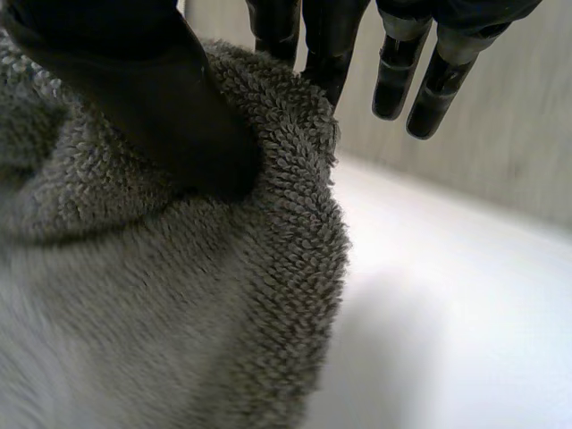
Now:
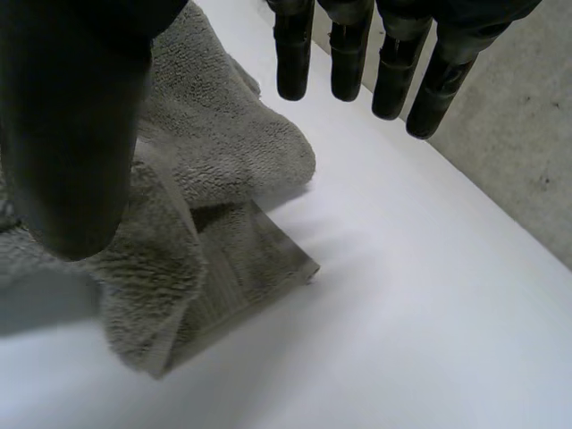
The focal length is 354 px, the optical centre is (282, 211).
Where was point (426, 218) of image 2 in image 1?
[428, 249]
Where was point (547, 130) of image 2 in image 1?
[494, 118]
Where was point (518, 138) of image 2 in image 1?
[471, 134]
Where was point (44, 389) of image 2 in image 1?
out of view
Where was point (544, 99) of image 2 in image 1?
[477, 92]
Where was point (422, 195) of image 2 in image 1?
[411, 226]
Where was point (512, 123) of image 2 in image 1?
[459, 124]
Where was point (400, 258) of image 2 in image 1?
[426, 307]
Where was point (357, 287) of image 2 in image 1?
[398, 365]
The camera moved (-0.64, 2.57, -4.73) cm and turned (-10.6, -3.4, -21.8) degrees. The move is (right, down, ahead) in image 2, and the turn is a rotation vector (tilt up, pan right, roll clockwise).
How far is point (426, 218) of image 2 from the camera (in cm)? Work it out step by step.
In image 1: (428, 249)
Lens distortion: small
With the camera's turn undone = (428, 249) rotated by (10.6, 3.4, 21.8) degrees = (437, 241)
Parallax in y = 241 - 218 = 23 px
Pixels from centre = 241 - 211 = 30 px
Depth = (focal length × move down - pixels from centre × move ahead) / parallax = (354 × 2.57 - 30 × (-4.73)) / 23 = (909.78 - (-141.9)) / 23 = 1051.68 / 23 = 45.7 cm
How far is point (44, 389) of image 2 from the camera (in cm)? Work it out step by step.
In image 1: out of view, so can't triangulate
Depth ≈ 20.7 cm
